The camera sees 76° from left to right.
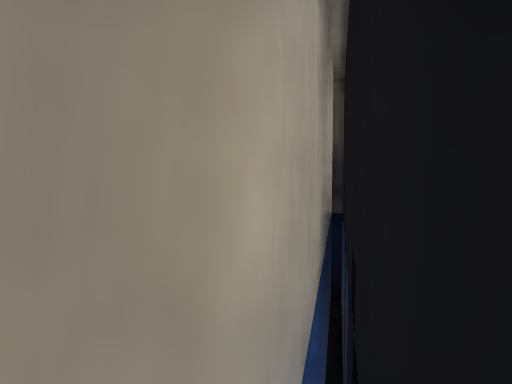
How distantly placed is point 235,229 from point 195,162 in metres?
0.14

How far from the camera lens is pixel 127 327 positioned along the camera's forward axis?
7.63 inches

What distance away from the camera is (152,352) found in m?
0.22

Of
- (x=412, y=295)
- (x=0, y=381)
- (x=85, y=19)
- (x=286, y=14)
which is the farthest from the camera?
(x=286, y=14)

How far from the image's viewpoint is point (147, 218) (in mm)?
213

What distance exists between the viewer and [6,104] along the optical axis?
0.12 meters

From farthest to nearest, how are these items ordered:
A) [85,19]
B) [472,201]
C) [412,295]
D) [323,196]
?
[323,196] > [412,295] > [472,201] > [85,19]

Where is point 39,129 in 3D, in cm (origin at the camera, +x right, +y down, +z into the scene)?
(-9.0, -2.6, 13.5)

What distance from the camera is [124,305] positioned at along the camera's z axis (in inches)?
7.51

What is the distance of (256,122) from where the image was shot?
0.49 meters

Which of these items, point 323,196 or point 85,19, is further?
point 323,196

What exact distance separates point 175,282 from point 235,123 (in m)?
0.21

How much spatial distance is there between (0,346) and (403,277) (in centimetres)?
39.8

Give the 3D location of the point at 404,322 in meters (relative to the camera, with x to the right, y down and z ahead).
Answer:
(0.179, 0.158, 0.393)

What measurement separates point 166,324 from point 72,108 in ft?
0.53

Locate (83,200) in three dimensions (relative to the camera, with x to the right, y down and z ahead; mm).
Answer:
(-84, 4, 159)

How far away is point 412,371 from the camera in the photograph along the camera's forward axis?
348mm

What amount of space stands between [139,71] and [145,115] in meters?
0.03

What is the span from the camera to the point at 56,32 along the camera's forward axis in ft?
0.47

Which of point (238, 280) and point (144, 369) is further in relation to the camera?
point (238, 280)

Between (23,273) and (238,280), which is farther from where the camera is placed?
(238,280)

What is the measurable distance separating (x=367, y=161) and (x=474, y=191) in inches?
30.21

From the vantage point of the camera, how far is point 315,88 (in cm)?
165.2
